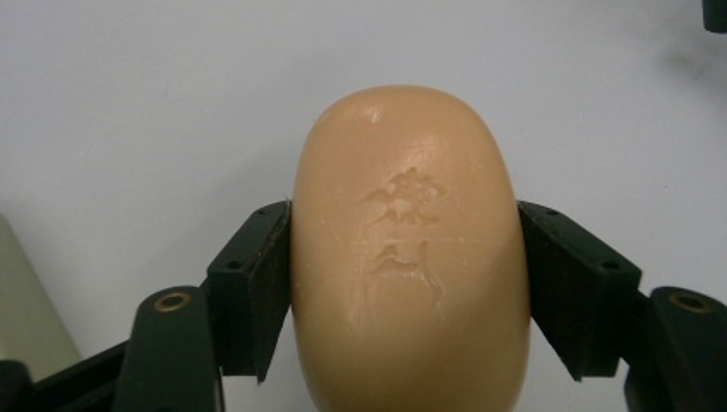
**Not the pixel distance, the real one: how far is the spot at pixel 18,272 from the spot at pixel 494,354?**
179 mm.

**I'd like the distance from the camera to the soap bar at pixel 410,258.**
76 mm.

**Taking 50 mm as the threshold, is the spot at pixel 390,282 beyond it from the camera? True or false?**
True.

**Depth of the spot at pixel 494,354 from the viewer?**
75 mm.

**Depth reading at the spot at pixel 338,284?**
76 mm.

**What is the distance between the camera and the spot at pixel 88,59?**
203 mm.

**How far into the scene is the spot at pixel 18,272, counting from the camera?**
147 mm.

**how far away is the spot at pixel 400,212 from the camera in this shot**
78 mm.

